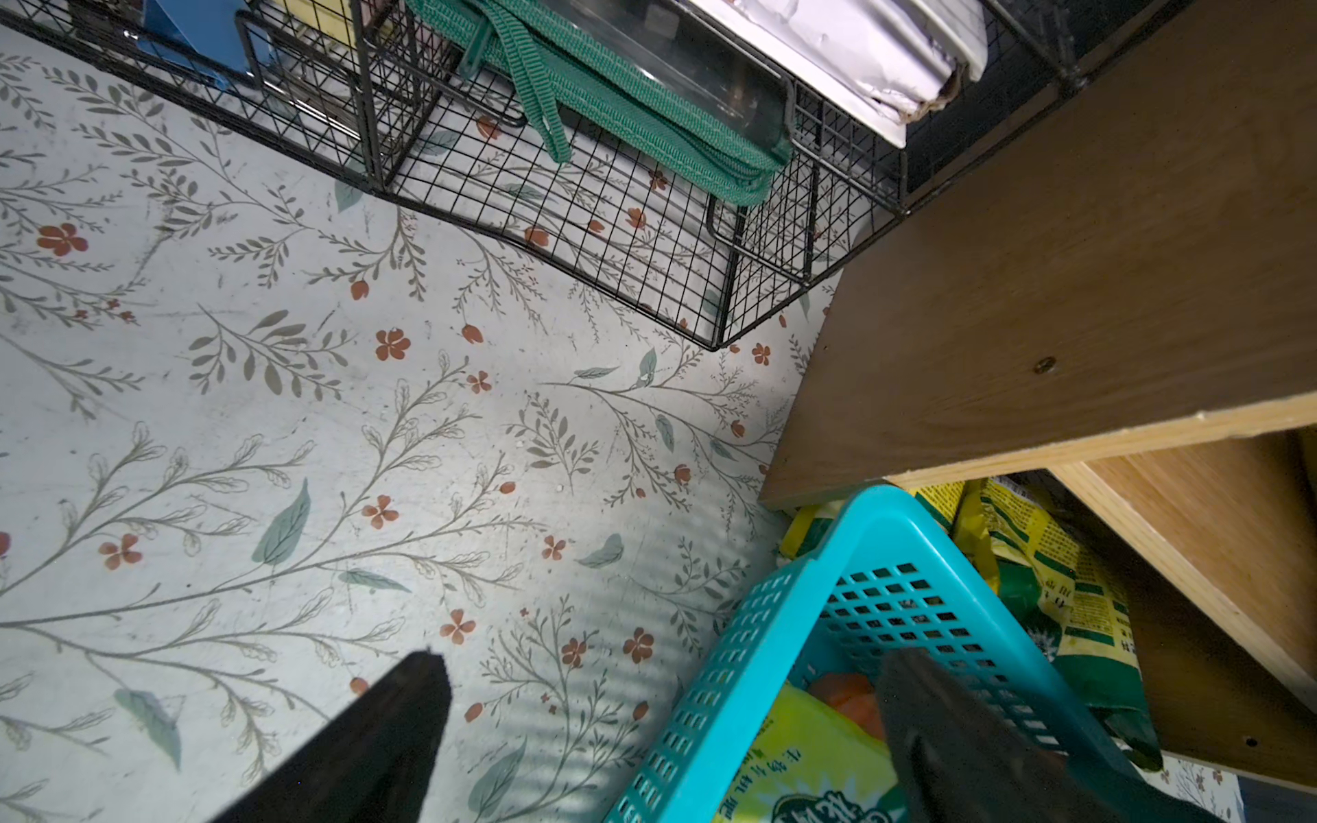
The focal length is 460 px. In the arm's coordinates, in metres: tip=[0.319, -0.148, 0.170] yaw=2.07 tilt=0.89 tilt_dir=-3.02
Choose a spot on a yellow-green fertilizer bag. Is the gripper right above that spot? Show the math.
Yellow-green fertilizer bag: pixel (816, 773)
Spot straight below the gripper: (526, 620)
Error right in the image ≈ 0.124 m
Error up in the image ≈ -0.061 m
Image right, in the arm's axes = (cos(yaw), sin(yaw)) = (cos(2.07), sin(2.07)) = (-0.479, 0.878)
Image up, in the arm's axes = (-sin(yaw), cos(yaw)) = (-0.878, -0.479)
Move = error right × image right + error up × image up = 0.124 × (-0.479, 0.878) + (-0.061) × (-0.878, -0.479) = (-0.006, 0.138) m
New position = tip + move = (0.319, -0.148) + (-0.006, 0.138) = (0.313, -0.010) m
Length of the move = √((-0.006)² + 0.138²) = 0.138 m
Lined up (within 0.02 m)? 0.138 ≥ 0.02, so no
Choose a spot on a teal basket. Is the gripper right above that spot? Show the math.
Teal basket: pixel (889, 590)
Spot straight below the gripper: (526, 620)
Error right in the image ≈ 0.172 m
Error up in the image ≈ 0.012 m
Image right, in the arm's axes = (cos(yaw), sin(yaw)) = (cos(2.07), sin(2.07)) = (-0.479, 0.878)
Image up, in the arm's axes = (-sin(yaw), cos(yaw)) = (-0.878, -0.479)
Move = error right × image right + error up × image up = 0.172 × (-0.479, 0.878) + 0.012 × (-0.878, -0.479) = (-0.093, 0.145) m
New position = tip + move = (0.319, -0.148) + (-0.093, 0.145) = (0.226, -0.003) m
Length of the move = √((-0.093)² + 0.145²) = 0.172 m
Lined up (within 0.02 m)? 0.172 ≥ 0.02, so no
